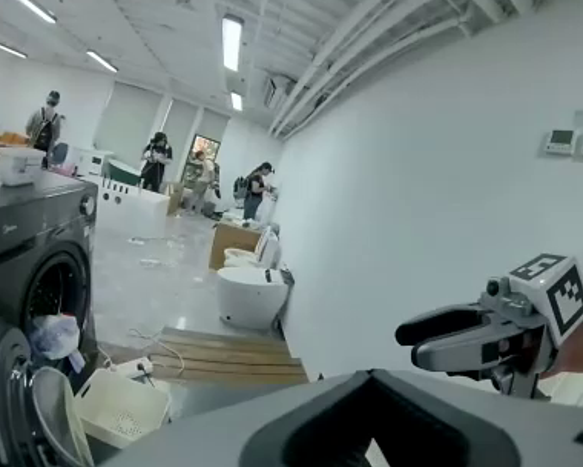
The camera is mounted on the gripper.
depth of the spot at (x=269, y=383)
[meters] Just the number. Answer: 1.347
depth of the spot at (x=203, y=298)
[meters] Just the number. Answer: 2.414
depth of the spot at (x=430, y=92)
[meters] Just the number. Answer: 1.027
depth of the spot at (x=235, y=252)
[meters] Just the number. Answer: 2.944
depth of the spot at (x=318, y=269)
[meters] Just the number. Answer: 1.775
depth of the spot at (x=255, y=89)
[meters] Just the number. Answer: 3.942
